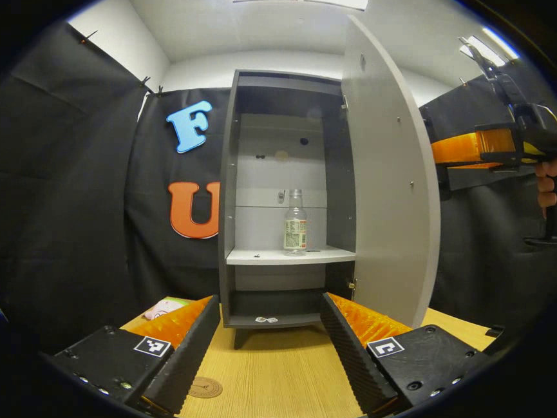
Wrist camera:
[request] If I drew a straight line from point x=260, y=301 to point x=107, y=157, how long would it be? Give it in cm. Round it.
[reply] 95 cm
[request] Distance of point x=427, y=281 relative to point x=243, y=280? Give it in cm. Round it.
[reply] 61 cm
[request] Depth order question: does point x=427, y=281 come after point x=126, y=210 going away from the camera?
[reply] no
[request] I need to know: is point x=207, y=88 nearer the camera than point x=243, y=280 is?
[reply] no
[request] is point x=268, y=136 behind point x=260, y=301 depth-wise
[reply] yes
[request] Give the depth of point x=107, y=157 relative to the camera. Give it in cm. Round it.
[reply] 68 cm
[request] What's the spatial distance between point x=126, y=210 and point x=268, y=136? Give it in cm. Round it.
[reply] 78 cm
